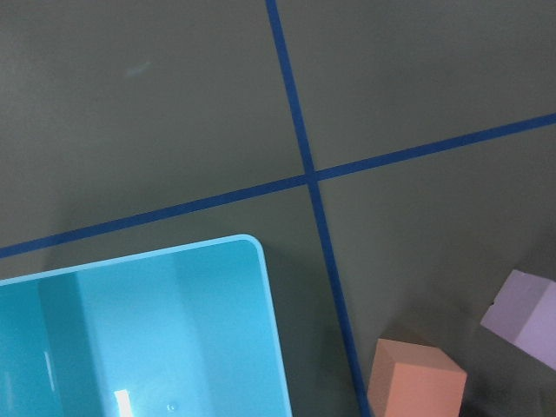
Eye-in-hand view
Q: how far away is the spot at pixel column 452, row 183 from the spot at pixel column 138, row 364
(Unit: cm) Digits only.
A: 34.3
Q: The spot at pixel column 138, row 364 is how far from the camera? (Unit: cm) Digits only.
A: 37.7
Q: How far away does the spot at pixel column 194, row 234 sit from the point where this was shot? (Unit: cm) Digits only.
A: 37.9
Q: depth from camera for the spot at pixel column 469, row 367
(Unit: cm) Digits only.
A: 38.1
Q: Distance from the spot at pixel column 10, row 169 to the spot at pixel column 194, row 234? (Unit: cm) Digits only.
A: 18.4
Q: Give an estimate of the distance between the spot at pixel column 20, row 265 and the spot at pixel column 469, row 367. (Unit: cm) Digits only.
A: 43.6
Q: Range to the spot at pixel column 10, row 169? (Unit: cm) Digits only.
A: 37.9
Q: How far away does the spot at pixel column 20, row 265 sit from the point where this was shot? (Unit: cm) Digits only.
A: 38.1
